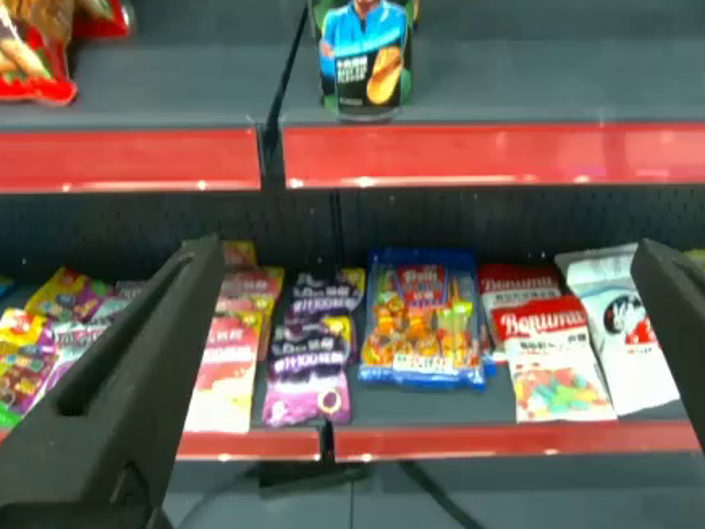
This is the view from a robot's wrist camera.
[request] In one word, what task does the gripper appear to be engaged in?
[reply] Picking
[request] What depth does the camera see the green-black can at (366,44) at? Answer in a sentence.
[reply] By my estimate, the green-black can at (366,44) is 334 millimeters from the camera.
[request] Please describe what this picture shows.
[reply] A dark gripper is positioned in front of grey store shelves with red edges, which hold colourful snack and candy packages and a can-shaped container.
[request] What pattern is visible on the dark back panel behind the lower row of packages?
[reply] Small perforated holes
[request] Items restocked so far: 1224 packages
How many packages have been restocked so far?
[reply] A total of 1224 packages have been restocked so far.
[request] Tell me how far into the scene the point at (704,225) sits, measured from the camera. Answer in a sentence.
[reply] The scene depth at the point at (704,225) is 781 millimeters.
